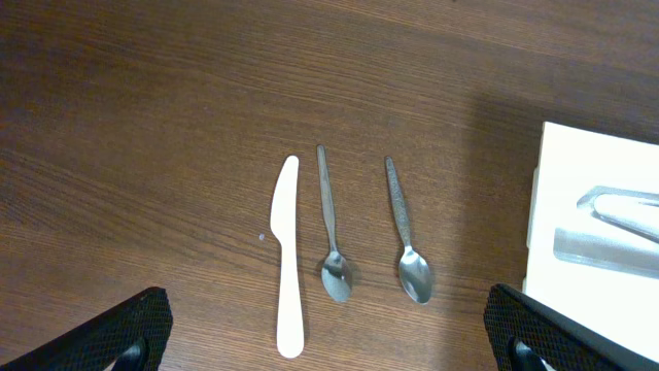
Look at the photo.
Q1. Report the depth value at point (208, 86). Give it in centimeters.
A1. Its depth is about 32.6 centimeters.

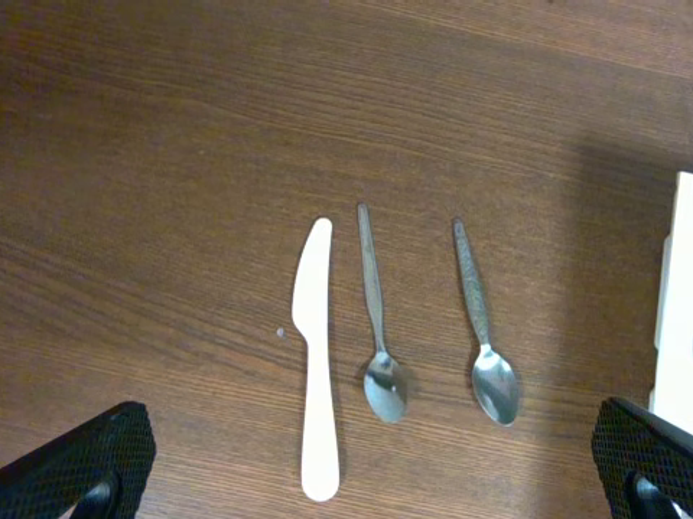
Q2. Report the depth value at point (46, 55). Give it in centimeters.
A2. Its depth is about 34.6 centimeters.

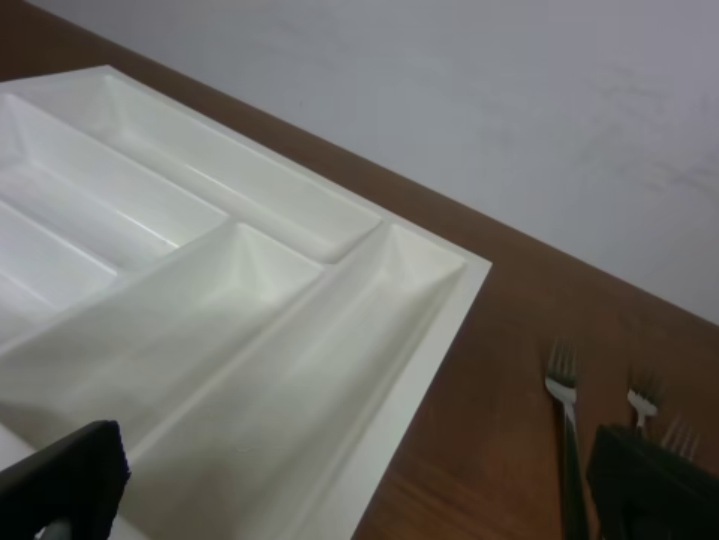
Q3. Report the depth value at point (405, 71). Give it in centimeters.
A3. Its depth is about 58.5 centimeters.

